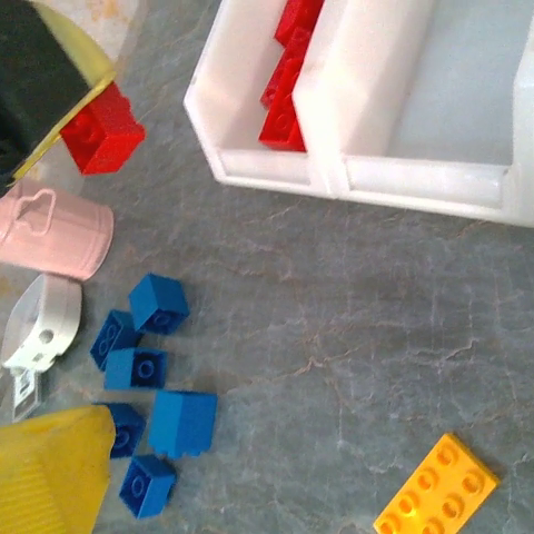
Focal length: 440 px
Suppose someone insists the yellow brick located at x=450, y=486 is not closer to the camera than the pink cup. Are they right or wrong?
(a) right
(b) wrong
(b) wrong
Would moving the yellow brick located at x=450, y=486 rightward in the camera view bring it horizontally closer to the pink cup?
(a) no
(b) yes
(a) no
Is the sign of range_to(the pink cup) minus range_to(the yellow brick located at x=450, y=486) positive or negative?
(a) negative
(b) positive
(b) positive
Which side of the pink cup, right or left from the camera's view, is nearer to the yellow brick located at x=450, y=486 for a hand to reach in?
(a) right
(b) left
(a) right
